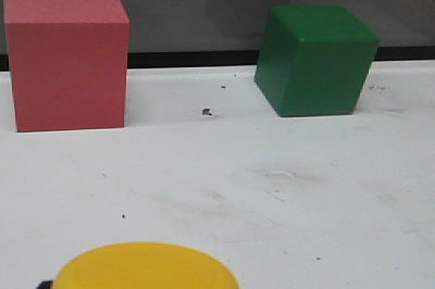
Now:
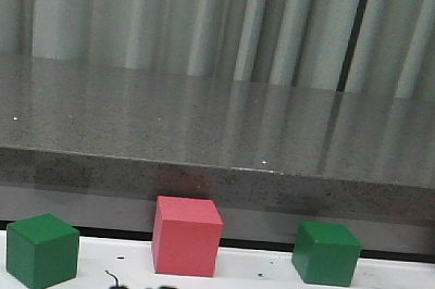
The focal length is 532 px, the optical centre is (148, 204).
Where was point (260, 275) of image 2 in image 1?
[206, 112]
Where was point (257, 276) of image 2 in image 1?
[201, 115]
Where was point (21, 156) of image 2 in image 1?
out of view
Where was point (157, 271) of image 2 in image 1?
[18, 127]
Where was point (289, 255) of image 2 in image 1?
[252, 71]
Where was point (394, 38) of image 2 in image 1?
out of view
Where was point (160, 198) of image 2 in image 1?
out of view
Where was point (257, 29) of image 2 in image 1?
out of view
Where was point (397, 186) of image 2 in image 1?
out of view
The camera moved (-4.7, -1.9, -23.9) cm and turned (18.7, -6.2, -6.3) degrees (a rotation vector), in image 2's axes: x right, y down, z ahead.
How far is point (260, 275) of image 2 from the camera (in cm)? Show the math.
In image 1: (206, 112)
Lens distortion: small
With the camera's turn undone = (206, 112) rotated by (-18.7, 6.2, 6.3) degrees = (266, 297)
Shift in y = 297 - 275 = 22 px
Pixels from centre = 297 - 204 = 93 px
Depth = (focal length * move down - pixels from centre * move ahead) / shift = (532 * (-1.9) - 93 * (-23.9)) / 22 = (-1010.8 - (-2222.7)) / 22 = 1211.9 / 22 = 55.1 cm
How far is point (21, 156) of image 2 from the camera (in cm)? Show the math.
In image 1: out of view, so can't triangulate
Estimated depth ≈ 55.3 cm
